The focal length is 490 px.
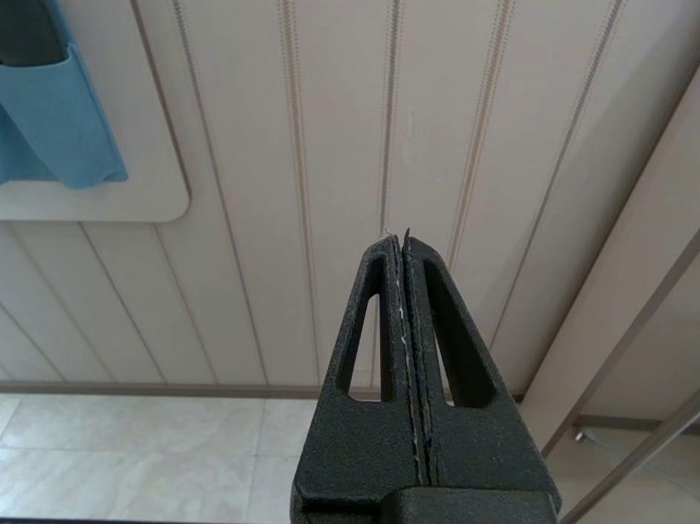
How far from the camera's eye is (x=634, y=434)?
43.60 inches

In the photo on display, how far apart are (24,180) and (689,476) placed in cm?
138.0

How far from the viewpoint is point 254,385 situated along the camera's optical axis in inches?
44.92

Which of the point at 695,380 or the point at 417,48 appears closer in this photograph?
the point at 417,48

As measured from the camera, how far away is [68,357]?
1068mm

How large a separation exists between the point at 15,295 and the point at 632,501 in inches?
51.32

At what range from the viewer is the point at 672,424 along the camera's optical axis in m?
0.57

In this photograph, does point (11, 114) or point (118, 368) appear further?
point (118, 368)

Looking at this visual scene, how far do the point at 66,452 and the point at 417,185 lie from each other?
38.18 inches

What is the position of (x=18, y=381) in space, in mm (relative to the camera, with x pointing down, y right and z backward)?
(281, -778, -1153)

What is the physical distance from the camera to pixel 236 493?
1.01m

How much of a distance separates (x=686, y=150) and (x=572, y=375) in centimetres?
42.3

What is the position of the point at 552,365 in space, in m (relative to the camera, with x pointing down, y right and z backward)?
(0.200, 0.395, -0.937)

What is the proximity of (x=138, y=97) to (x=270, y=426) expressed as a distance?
0.77 metres

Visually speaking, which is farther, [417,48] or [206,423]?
[206,423]

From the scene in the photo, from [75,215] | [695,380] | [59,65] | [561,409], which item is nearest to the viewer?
[59,65]

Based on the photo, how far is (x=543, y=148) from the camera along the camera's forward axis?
662 millimetres

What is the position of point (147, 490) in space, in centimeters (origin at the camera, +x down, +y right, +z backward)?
(48.0, -42.0, -101.8)

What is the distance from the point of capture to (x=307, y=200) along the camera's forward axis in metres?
0.74

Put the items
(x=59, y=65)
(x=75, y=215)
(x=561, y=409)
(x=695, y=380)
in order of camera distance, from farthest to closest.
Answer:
(x=695, y=380)
(x=561, y=409)
(x=75, y=215)
(x=59, y=65)

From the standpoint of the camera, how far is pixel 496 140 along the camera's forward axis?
0.66m

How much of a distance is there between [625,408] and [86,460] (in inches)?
47.37

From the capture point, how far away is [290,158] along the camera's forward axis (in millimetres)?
683
